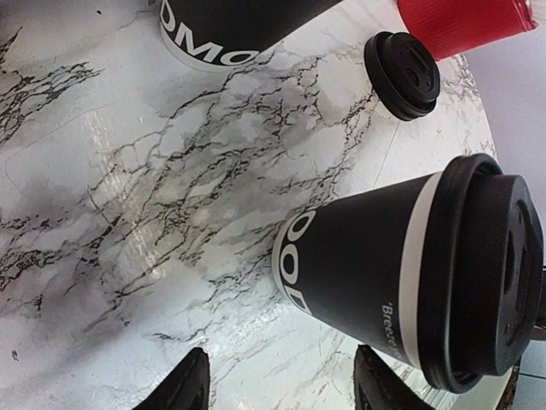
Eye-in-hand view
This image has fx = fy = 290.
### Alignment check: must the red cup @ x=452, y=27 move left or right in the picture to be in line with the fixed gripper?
left

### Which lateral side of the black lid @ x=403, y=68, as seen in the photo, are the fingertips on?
left

